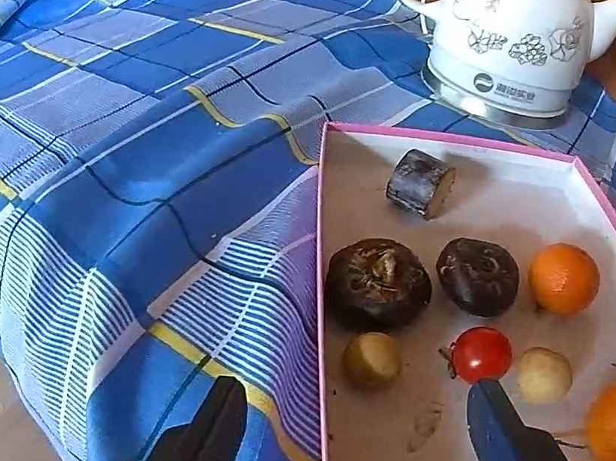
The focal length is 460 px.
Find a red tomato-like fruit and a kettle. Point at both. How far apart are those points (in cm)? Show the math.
Red tomato-like fruit: pixel (481, 351), depth ≈ 18.4 cm
Kettle: pixel (519, 24), depth ≈ 32.3 cm
Difference in the image plane ≈ 24.7 cm
Depth difference = 32.3 − 18.4 = 13.9 cm
Distance = √(difference in the image plane² + depth difference²) = √(24.7² + 13.9²) = 28.3 cm
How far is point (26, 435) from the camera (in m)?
0.592
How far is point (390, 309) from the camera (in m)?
0.196
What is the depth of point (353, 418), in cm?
17.9
